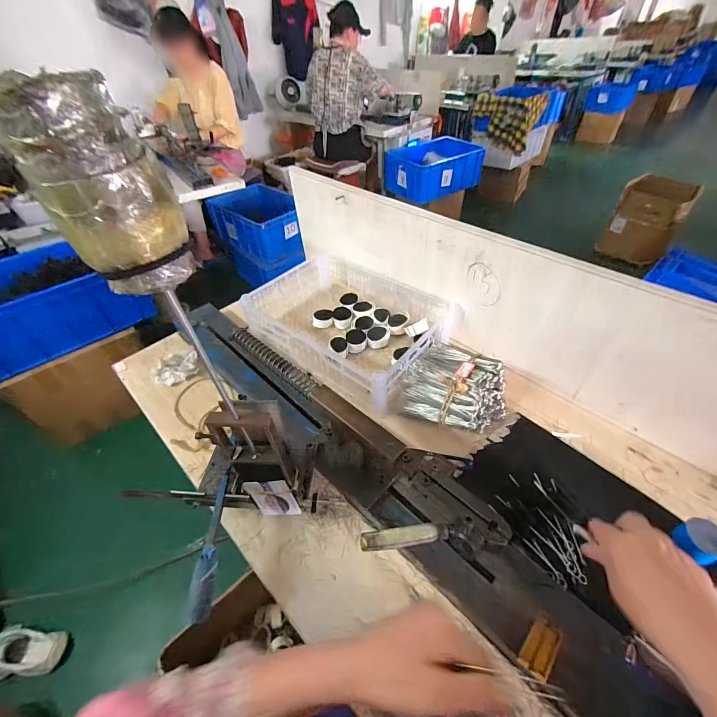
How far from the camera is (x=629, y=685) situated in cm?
35.0

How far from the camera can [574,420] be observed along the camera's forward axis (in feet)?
2.088

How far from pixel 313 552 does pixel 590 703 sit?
13.83 inches

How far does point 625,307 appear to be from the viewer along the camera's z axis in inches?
19.45

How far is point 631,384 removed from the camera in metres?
0.576

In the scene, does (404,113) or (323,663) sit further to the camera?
(404,113)

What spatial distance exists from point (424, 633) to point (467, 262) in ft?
1.884

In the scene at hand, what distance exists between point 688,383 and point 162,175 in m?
0.700

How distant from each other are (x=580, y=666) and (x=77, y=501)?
5.083ft

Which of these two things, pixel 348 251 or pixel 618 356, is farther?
pixel 348 251

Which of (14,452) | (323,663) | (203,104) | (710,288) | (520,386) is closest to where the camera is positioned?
(323,663)

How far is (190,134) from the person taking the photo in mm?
1672

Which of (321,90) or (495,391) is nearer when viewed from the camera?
(495,391)

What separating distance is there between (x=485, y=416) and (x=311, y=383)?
325mm

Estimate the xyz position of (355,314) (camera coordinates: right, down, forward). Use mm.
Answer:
(-8, -107, 833)

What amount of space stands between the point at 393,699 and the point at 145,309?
149.6cm

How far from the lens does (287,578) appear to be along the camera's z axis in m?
0.481

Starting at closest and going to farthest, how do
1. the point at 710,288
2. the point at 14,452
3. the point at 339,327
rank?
the point at 339,327 → the point at 710,288 → the point at 14,452

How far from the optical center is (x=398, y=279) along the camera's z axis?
77.8 cm

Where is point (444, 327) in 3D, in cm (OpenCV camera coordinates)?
(19.8, -7.1, 78.4)

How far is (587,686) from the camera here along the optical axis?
369 millimetres

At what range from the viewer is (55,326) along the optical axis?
1.184 metres

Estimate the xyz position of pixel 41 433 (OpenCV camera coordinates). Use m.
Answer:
(-1.146, 0.271, 1.231)
